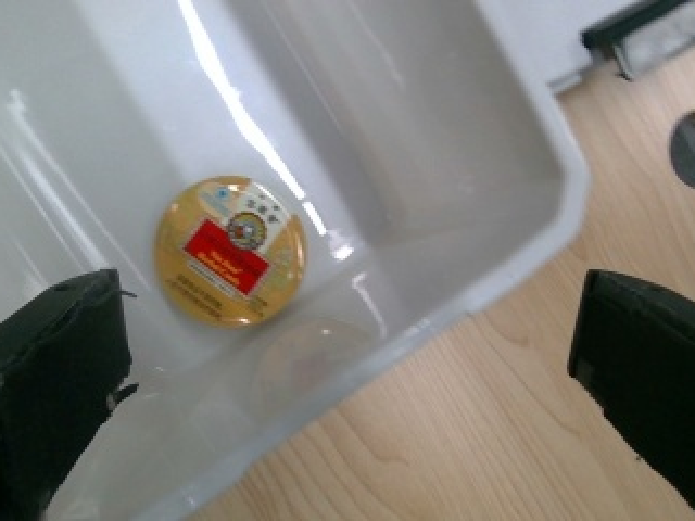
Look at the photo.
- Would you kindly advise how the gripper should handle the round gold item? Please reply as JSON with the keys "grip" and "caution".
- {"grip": "close the fingers on opposite sides of its rim", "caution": "squeeze gently, as the smooth surface may slip or dent"}
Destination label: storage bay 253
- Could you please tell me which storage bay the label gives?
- Bay 253
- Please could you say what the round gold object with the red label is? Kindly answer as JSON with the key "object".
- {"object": "tin"}
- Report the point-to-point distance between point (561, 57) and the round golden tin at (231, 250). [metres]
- 0.203 m
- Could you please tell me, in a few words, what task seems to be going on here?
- Picking a tin from a bin
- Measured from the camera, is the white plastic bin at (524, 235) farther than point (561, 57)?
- No
